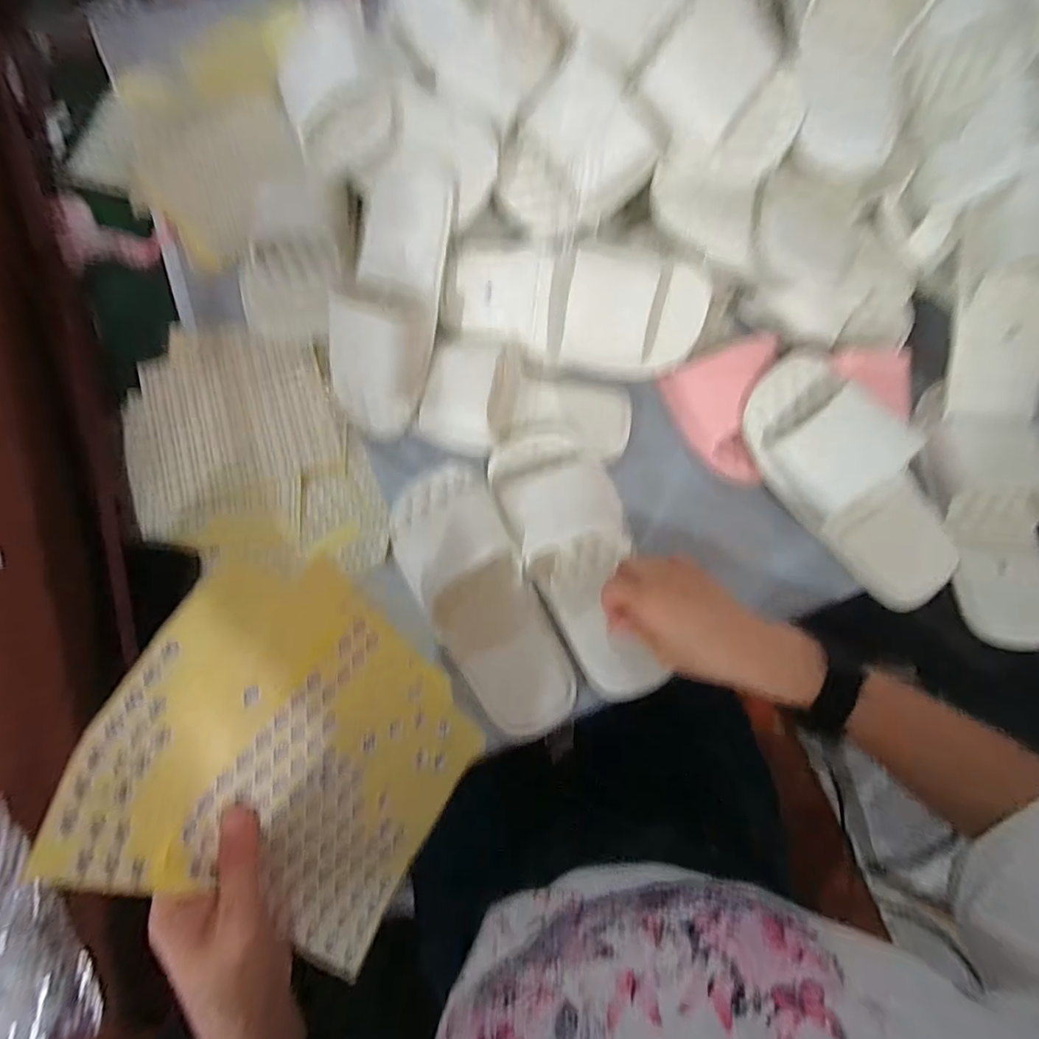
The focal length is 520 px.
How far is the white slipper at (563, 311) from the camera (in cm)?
46.9
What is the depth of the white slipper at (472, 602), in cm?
44.3
